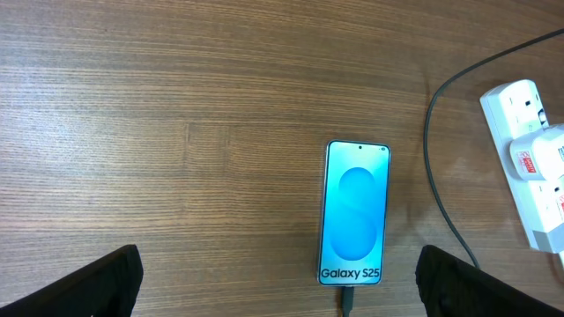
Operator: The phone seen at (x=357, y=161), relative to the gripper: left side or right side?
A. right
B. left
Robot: A. right
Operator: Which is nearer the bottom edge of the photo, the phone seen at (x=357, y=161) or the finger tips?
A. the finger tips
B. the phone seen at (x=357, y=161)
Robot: A. the finger tips
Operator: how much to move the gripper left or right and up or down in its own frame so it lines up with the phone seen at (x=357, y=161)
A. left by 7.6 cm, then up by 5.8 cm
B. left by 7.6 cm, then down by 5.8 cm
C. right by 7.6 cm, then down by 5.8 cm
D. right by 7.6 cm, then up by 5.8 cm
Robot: C. right by 7.6 cm, then down by 5.8 cm
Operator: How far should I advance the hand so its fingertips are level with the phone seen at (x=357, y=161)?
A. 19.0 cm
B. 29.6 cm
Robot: A. 19.0 cm
